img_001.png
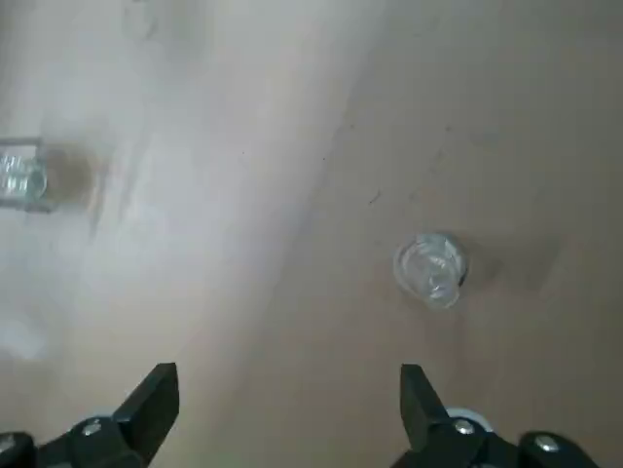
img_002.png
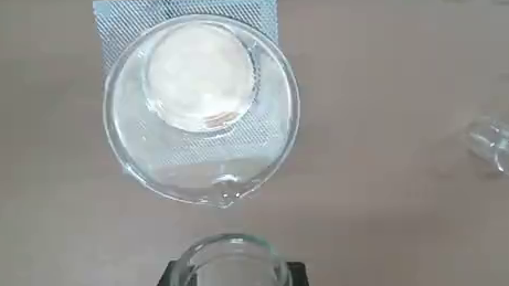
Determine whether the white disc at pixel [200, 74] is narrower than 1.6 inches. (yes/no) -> no
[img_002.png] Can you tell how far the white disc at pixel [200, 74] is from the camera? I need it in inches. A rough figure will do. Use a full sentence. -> The camera sees the white disc at pixel [200, 74] at a depth of 12 inches.
